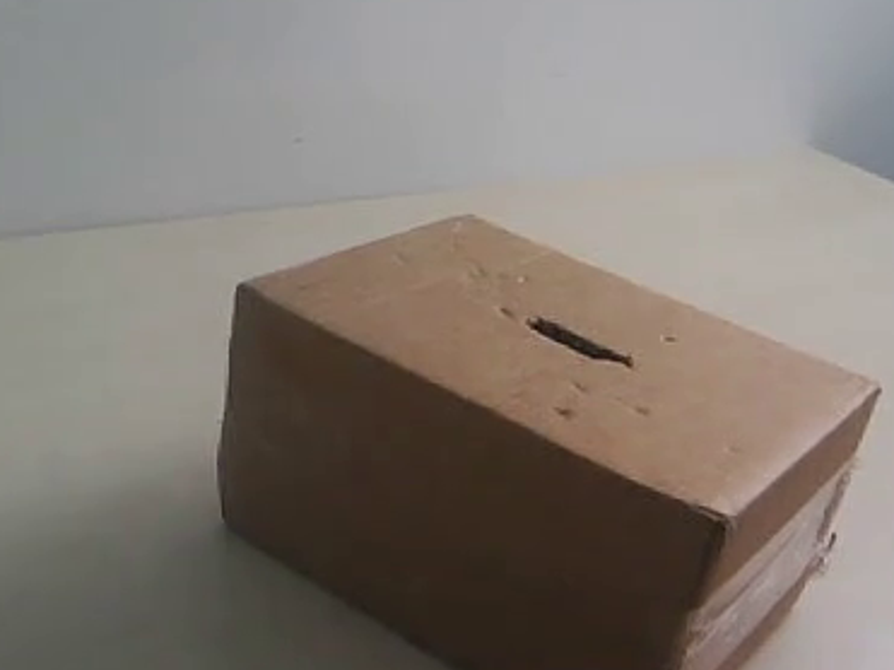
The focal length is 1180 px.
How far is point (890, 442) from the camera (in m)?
0.624
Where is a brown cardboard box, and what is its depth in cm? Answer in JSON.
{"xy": [553, 468], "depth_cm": 36.1}
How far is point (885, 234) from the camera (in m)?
0.920
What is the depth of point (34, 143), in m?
0.637
